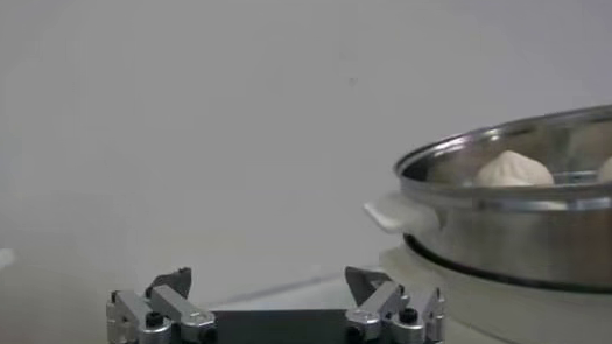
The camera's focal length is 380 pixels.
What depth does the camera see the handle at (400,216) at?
12.9 in
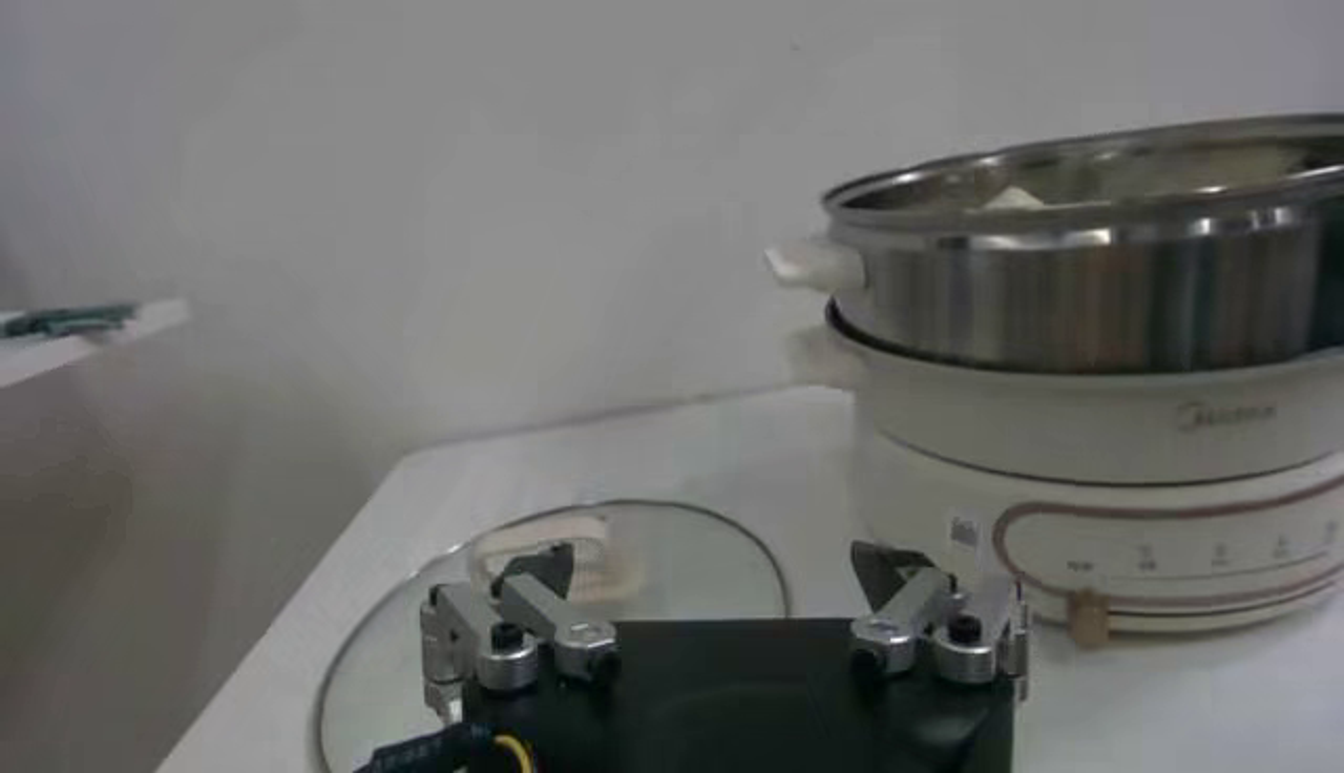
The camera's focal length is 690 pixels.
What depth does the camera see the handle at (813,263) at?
14.7 in
